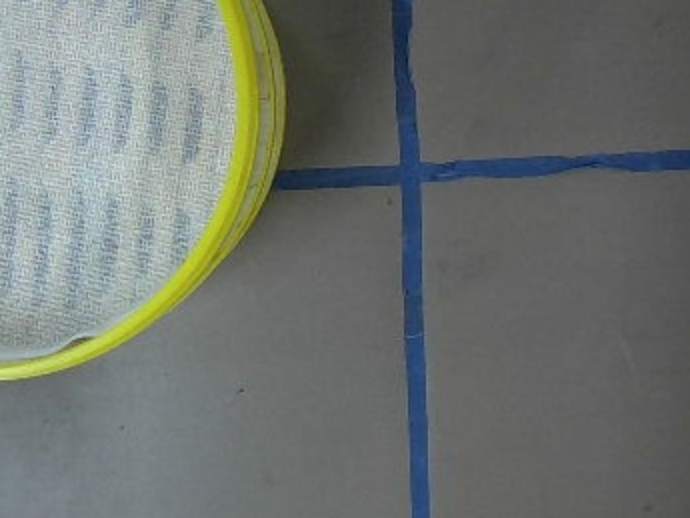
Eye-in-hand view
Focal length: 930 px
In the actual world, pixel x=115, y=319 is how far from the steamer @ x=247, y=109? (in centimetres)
The distance from pixel x=115, y=319 to the steamer @ x=247, y=109 is 10.7 centimetres.
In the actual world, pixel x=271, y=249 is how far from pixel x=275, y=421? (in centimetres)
The distance from pixel x=271, y=249 to pixel x=275, y=421 is 9.2 centimetres.
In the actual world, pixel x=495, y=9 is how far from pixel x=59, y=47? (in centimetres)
The distance from pixel x=495, y=9 to pixel x=59, y=47 is 20.6 centimetres.
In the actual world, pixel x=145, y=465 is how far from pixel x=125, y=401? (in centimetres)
The distance from pixel x=145, y=465 to pixel x=125, y=401 is 3.7 centimetres.
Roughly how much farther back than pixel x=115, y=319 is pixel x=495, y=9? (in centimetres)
From the camera, pixel x=495, y=9 is more distant than pixel x=115, y=319 by 7.4 centimetres.
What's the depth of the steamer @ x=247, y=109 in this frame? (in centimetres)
The range from the camera to the steamer @ x=247, y=109 is 34.6 centimetres.
